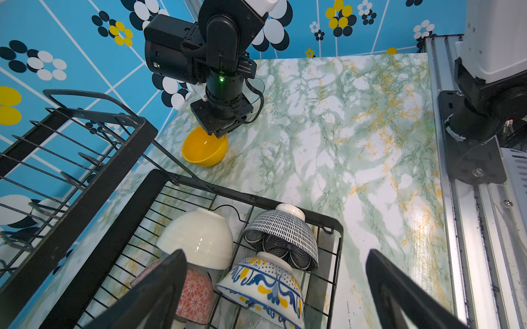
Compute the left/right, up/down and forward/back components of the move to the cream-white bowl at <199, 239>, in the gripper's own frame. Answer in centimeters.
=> 9.9 cm to the left, 12.2 cm down, 11.4 cm forward
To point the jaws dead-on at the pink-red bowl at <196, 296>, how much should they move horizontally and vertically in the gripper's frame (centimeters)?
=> 9.7 cm to the left, 17.1 cm down
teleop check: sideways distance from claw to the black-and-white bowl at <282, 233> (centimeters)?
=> 1.2 cm to the right
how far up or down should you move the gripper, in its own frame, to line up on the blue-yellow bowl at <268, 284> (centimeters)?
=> 11.9 cm down
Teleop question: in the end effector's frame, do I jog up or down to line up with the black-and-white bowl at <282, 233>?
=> down
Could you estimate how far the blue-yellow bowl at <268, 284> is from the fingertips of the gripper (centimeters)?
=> 13.2 cm
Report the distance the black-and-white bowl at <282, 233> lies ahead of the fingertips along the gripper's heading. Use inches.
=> 3.8 in
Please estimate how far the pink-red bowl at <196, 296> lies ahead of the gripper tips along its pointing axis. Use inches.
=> 2.8 in
